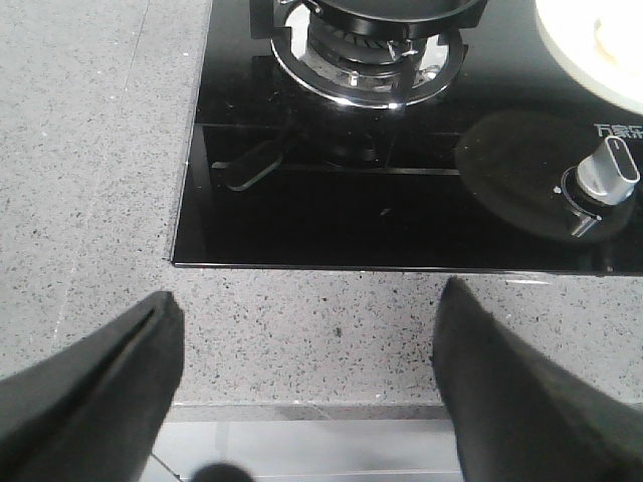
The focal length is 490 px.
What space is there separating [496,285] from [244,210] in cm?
18.1

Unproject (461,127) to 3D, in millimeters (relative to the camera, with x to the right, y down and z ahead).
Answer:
(116, -76, 412)

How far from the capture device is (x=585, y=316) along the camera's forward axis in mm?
326

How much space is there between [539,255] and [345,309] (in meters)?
0.144

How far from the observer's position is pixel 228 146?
38.0cm

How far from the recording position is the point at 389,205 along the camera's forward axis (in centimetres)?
36.0

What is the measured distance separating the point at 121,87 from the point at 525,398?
40.8 cm

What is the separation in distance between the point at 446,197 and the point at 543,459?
304 mm

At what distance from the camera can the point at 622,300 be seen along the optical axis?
1.099 ft

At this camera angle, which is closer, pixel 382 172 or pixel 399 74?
pixel 382 172

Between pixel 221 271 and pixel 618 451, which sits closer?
pixel 618 451

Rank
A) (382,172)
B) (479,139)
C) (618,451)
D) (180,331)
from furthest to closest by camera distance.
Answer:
1. (479,139)
2. (382,172)
3. (180,331)
4. (618,451)

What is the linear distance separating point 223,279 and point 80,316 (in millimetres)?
86

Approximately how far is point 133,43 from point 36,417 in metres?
0.439

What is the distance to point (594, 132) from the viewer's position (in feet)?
1.375

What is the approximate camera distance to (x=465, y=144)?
1.317 ft

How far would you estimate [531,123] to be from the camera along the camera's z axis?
1.380 feet

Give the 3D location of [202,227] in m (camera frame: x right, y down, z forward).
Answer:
(-0.082, 0.006, 0.338)

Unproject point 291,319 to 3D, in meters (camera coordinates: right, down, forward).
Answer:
(-0.019, 0.063, 0.307)

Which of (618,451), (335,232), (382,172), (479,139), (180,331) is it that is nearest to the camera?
(618,451)

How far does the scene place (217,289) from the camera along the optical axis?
31.4 centimetres

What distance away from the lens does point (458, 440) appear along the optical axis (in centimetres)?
10.3

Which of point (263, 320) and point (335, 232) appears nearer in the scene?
point (263, 320)
